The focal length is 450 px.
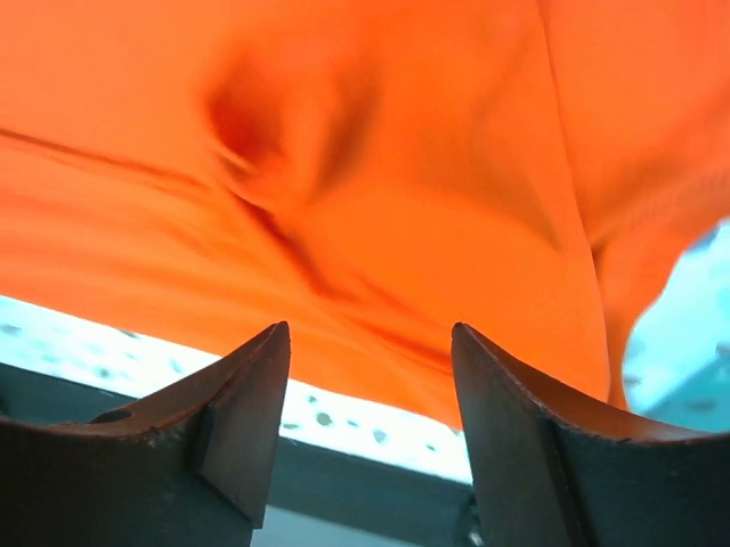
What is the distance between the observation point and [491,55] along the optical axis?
15.1 cm

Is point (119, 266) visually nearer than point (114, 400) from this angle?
Yes

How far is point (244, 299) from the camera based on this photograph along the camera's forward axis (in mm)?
255

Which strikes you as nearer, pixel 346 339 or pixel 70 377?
pixel 346 339

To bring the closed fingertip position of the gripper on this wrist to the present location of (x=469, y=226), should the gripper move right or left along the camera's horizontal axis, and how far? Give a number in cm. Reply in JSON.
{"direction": "right", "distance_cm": 4.2}

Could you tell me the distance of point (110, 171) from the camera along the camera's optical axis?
222mm

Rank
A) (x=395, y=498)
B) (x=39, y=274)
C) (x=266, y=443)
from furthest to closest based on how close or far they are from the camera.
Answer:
(x=395, y=498), (x=39, y=274), (x=266, y=443)

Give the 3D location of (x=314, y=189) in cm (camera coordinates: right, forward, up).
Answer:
(-2.6, 19.5, 4.0)

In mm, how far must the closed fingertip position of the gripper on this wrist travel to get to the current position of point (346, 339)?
103

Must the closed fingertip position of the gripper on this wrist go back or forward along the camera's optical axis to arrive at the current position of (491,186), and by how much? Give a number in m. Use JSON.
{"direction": "forward", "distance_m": 0.027}

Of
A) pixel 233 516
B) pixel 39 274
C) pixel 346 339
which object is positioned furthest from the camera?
pixel 39 274

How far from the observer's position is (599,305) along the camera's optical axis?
196 mm

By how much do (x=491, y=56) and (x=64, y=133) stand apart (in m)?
0.20

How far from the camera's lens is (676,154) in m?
0.16

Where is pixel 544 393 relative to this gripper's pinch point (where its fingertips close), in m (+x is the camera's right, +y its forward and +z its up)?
(0.035, -0.063, -0.004)

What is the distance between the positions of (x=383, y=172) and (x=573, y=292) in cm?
9.8

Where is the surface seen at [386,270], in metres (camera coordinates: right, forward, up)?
(0.006, 0.216, 0.005)

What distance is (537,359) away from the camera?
8.84 inches

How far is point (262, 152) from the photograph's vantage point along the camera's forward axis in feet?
0.63

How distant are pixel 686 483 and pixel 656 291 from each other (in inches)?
6.99

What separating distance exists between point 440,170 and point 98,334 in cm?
27.1

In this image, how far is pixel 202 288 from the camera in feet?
0.85

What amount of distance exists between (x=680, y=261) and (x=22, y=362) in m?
0.46

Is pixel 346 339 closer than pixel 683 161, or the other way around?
pixel 683 161

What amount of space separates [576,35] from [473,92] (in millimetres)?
37

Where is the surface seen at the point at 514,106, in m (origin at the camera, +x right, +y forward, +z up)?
(0.050, 0.158, 0.062)

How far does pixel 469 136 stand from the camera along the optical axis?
16.7 centimetres
